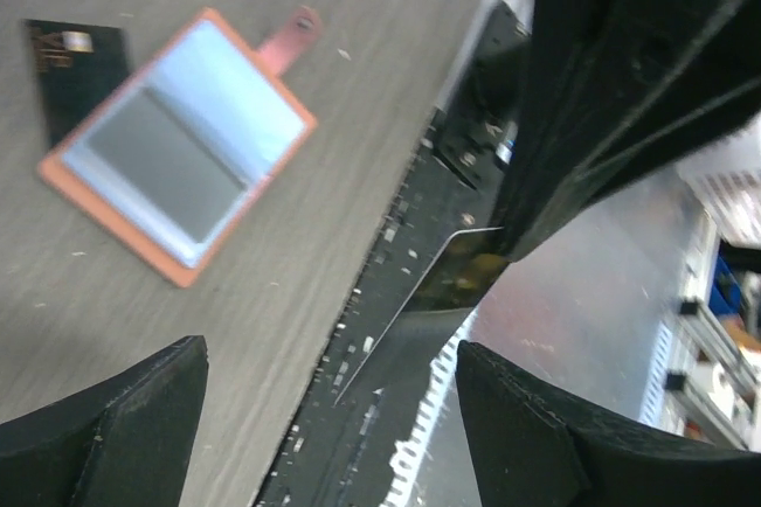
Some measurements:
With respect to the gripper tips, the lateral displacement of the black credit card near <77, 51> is 15 centimetres to the left.
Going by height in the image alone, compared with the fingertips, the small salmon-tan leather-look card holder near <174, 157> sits higher.
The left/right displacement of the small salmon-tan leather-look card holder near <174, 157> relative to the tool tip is 10 centimetres to the left.
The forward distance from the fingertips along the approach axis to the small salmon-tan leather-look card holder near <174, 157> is 18 centimetres.
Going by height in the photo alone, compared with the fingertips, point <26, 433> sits lower.
